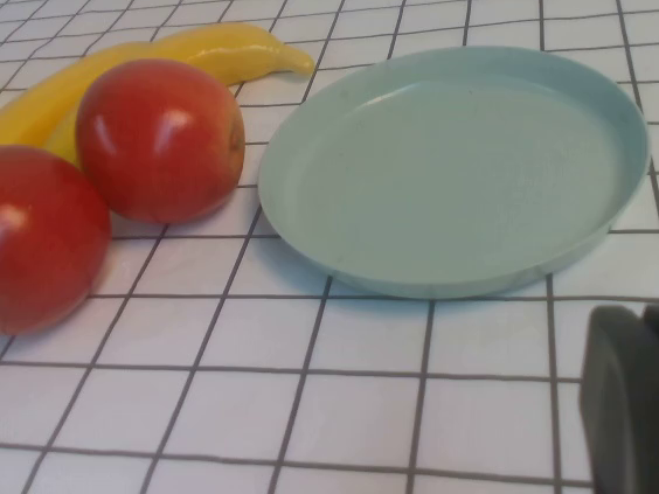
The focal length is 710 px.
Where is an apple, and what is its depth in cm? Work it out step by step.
Location: (41, 236)
Edges: (55, 157), (55, 322)
Apparent size = 322 − 157 = 165 px
Actual size ≈ 7.3 cm
Depth = focal length × actual size / apparent size = 710 × 7.3 / 165 = 31.4 cm
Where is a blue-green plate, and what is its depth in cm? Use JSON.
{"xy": [457, 167], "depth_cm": 36.9}
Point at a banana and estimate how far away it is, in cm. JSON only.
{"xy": [234, 47], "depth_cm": 45.0}
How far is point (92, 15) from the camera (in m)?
0.630
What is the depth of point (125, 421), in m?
0.290
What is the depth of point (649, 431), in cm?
6.2
